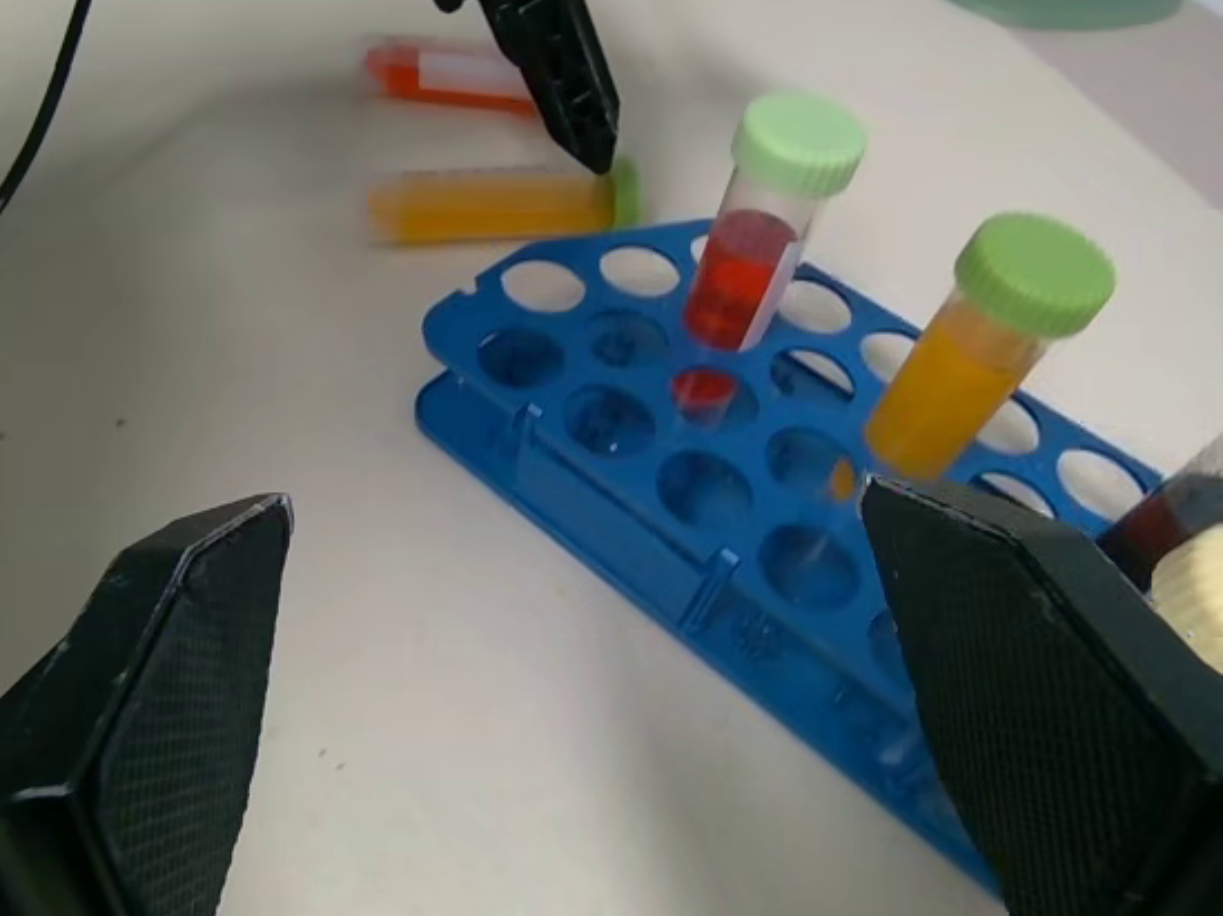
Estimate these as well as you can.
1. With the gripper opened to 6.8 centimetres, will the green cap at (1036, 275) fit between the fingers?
Yep
